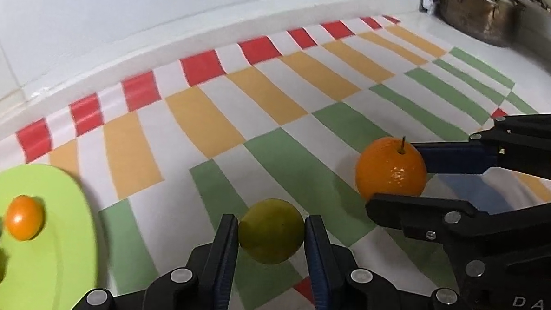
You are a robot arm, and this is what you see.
Measured point to point, the striped cloth at x=205, y=135 and the green fruit at x=272, y=227 are 14.3 centimetres apart.
The estimated width of the green fruit at x=272, y=227 is 2.8 centimetres.
Between the green plate at x=50, y=269 and the striped cloth at x=205, y=135, the object deeper in the scene is the striped cloth.
Seen from the camera, the green fruit at x=272, y=227 lies at a depth of 11.4 centimetres.
